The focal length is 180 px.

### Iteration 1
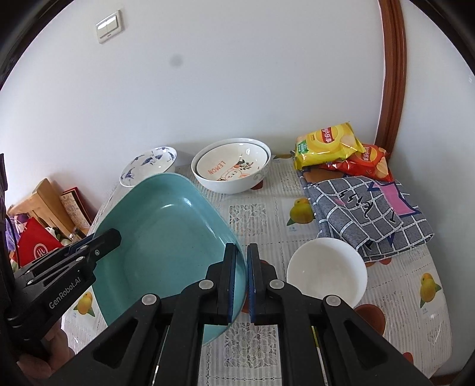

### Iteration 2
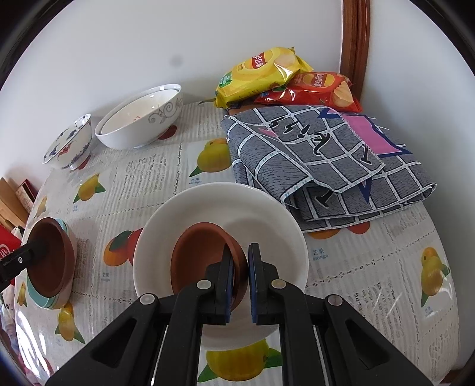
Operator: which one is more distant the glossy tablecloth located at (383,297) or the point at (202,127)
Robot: point at (202,127)
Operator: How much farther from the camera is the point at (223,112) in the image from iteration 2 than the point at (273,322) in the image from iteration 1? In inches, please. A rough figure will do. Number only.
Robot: 11
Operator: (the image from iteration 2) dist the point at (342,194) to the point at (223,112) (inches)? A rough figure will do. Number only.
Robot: 11
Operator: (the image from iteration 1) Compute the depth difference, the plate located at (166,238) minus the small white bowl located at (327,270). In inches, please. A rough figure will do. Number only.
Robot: -5
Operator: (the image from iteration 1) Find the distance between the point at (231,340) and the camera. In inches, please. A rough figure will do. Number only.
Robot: 9
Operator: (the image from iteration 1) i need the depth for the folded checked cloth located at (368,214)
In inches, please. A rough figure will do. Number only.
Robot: 12
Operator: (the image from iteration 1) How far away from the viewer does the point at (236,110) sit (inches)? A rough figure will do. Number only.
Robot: 18
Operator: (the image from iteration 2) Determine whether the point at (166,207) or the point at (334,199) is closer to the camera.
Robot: point at (166,207)
